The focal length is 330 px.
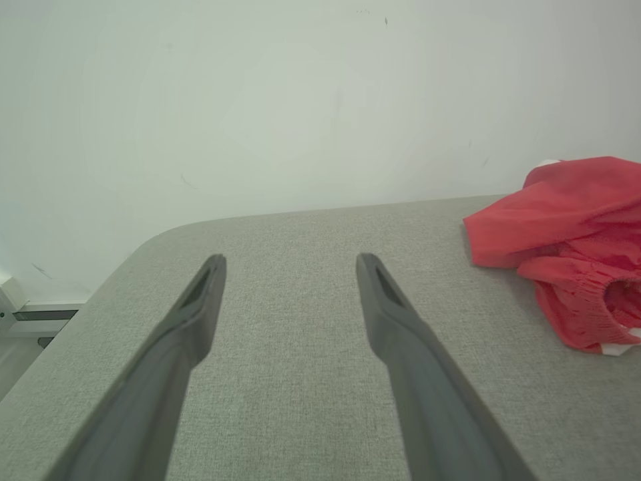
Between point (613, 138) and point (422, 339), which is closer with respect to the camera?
point (422, 339)

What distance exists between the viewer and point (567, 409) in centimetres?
20.8

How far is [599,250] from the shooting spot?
0.239 metres

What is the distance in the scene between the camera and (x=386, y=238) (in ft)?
1.283

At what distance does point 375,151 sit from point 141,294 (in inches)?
18.77

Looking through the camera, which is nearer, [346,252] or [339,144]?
[346,252]

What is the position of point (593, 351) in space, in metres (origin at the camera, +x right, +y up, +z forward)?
(0.192, -0.078, 0.236)

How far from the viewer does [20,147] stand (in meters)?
0.616

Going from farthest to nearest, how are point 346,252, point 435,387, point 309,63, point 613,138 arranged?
point 613,138 → point 309,63 → point 346,252 → point 435,387

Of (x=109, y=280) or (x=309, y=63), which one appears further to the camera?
(x=309, y=63)

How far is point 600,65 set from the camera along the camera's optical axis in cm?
57.1

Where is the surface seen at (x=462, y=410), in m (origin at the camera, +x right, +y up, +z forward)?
(0.027, -0.033, 0.063)

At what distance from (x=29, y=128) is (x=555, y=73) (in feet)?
3.257

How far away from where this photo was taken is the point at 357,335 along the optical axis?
0.880 ft

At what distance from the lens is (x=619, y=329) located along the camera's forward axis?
0.215m

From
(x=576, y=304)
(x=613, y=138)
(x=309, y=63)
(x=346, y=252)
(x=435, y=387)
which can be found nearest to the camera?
(x=435, y=387)

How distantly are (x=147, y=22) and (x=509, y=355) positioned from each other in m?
0.694

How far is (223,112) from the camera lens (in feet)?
1.960

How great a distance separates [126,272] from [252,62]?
1.349 feet

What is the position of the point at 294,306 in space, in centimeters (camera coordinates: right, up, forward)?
(-2.5, -6.3, 30.4)

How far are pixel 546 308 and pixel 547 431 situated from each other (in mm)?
100

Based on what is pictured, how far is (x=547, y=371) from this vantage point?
229 millimetres

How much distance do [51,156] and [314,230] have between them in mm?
614
